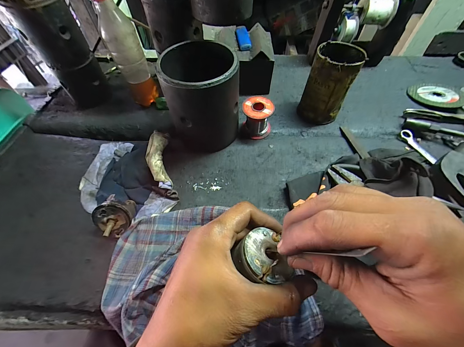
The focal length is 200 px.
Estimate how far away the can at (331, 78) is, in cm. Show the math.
Endpoints: (348, 43), (306, 121)
Physical span ~ 15.8 cm
Span in pixels = sqrt((348 - 306)**2 + (121 - 43)**2) = 89 px
Depth = focal length * physical span / span in pixels = 200 * 15.8 / 89 = 35.5 cm
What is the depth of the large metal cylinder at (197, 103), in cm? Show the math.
Endpoints: (199, 40), (199, 150)
Physical span ~ 17.6 cm
Span in pixels = 150 - 40 = 110 px
Depth = focal length * physical span / span in pixels = 200 * 17.6 / 110 = 32.0 cm
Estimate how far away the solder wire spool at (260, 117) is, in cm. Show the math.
Endpoints: (258, 95), (258, 139)
Physical span ~ 7.8 cm
Span in pixels = 139 - 95 = 44 px
Depth = focal length * physical span / span in pixels = 200 * 7.8 / 44 = 35.5 cm
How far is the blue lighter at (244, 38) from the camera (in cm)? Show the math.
Endpoints: (239, 26), (246, 50)
Physical span ~ 5.2 cm
Span in pixels = sqrt((246 - 239)**2 + (50 - 26)**2) = 25 px
Depth = focal length * physical span / span in pixels = 200 * 5.2 / 25 = 41.6 cm
